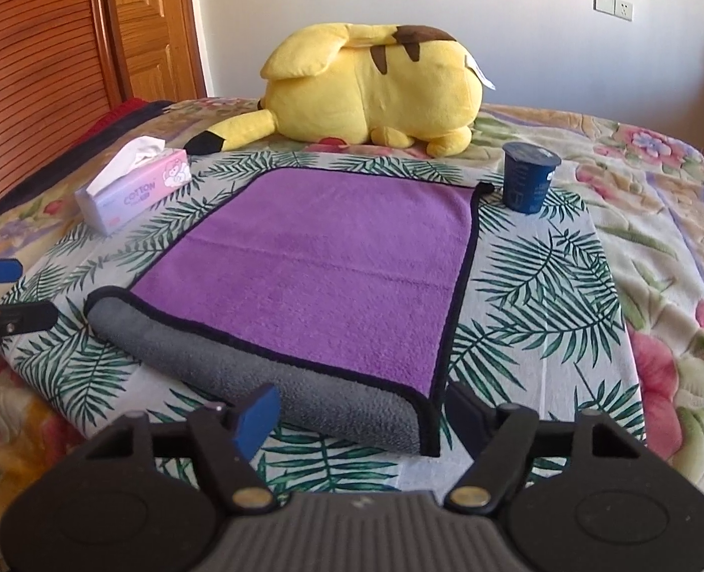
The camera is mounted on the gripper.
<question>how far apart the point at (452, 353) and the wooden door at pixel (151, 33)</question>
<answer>186.1 cm</answer>
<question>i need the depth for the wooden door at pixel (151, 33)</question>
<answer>123.0 cm</answer>
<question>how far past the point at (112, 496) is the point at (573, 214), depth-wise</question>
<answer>33.5 cm</answer>
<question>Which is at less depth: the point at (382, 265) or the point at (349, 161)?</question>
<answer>the point at (382, 265)</answer>
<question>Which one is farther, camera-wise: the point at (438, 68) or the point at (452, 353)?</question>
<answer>the point at (438, 68)</answer>
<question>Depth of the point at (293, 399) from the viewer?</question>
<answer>20.3 cm</answer>
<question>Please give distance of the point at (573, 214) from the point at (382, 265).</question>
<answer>26.0 cm</answer>
